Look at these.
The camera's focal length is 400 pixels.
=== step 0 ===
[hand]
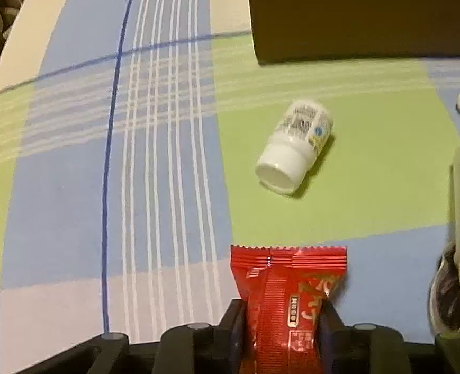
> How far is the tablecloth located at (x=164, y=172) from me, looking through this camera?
About 228mm
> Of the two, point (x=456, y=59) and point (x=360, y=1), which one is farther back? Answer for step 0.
Point (x=456, y=59)
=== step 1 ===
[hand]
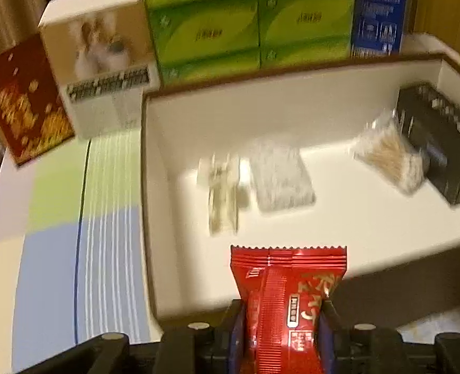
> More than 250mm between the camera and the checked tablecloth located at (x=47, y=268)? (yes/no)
Yes
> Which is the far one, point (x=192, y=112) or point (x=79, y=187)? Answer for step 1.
Point (x=79, y=187)
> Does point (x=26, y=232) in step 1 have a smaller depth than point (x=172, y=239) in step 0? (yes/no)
No
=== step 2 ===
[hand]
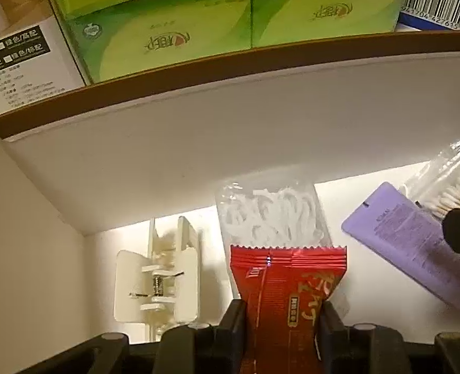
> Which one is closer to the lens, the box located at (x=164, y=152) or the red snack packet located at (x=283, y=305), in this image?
The red snack packet
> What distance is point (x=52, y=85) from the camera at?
About 276mm
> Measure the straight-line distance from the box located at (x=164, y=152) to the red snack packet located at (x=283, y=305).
About 95mm
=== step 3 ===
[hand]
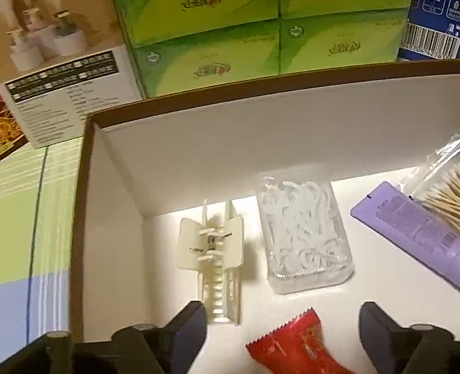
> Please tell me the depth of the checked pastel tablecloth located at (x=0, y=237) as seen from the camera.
About 326mm
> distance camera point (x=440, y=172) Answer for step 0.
About 204mm
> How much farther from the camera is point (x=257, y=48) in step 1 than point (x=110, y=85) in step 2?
348mm
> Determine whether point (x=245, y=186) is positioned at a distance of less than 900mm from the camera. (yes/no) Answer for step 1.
Yes
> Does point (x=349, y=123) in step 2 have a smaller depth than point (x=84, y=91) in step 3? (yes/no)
Yes
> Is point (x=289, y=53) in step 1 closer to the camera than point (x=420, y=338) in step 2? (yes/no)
No
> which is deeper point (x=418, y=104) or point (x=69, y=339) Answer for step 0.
Point (x=418, y=104)
